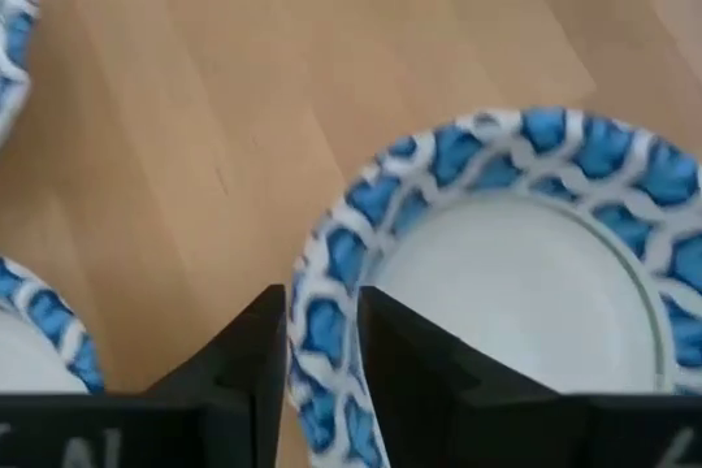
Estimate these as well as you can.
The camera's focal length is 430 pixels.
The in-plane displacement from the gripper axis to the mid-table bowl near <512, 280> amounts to 9.5 cm right and 3.5 cm down.
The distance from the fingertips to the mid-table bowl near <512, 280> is 13.1 cm.
